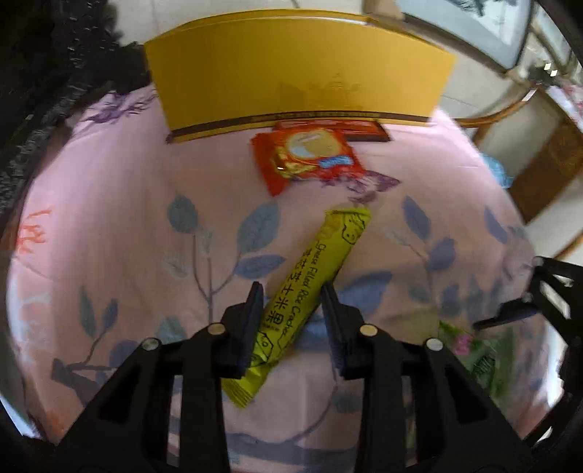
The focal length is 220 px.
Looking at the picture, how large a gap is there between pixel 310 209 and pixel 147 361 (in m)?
0.142

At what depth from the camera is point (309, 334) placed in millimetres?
122

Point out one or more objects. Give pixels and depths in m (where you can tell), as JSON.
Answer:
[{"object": "pink leaf-patterned cloth", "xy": [127, 218], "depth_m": 0.160}, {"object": "wooden chair", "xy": [499, 116]}, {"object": "dark garment", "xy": [43, 73]}, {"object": "yellow box", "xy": [299, 69], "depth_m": 0.165}, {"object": "long yellow rice-cracker packet", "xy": [313, 291], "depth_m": 0.113}, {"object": "red snack packet", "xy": [306, 156], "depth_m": 0.169}]

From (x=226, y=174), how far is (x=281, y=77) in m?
0.104

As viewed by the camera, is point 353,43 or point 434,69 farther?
point 434,69

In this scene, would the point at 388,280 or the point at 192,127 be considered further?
the point at 192,127

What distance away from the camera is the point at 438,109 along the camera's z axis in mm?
278

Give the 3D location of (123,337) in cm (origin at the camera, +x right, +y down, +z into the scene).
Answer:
(-11.8, 7.6, 11.0)

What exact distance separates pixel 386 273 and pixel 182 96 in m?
0.227

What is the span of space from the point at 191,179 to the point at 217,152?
3.9 cm

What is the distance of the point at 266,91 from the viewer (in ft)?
0.590

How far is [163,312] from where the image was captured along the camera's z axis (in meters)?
0.123

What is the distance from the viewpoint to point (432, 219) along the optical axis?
0.165 meters

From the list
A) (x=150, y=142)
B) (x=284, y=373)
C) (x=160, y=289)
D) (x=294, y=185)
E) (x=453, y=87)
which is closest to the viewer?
(x=284, y=373)

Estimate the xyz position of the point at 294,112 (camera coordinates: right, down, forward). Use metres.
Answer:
(0.003, -0.120, 0.207)

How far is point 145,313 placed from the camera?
122 mm

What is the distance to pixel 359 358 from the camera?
0.064 meters

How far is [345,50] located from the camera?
15.1cm
